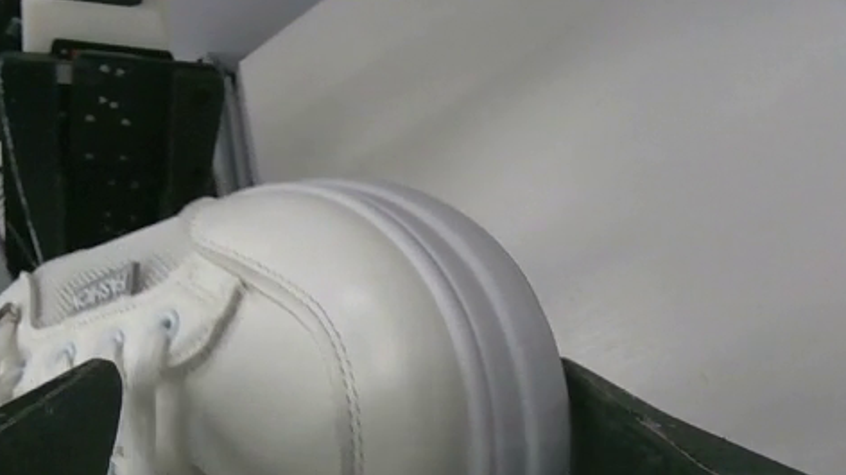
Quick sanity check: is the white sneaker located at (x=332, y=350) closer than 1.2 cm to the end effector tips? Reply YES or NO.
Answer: NO.
